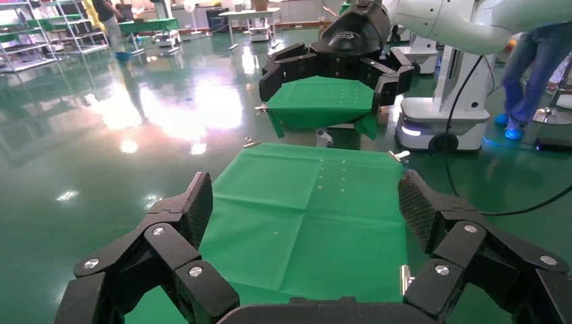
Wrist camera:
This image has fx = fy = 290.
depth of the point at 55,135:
8.6 ft.
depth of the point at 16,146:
8.1 ft.
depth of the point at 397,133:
7.1 ft.
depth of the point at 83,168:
7.2 ft.
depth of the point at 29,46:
16.4 ft.
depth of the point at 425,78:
11.3 ft.
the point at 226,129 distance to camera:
8.7 ft.
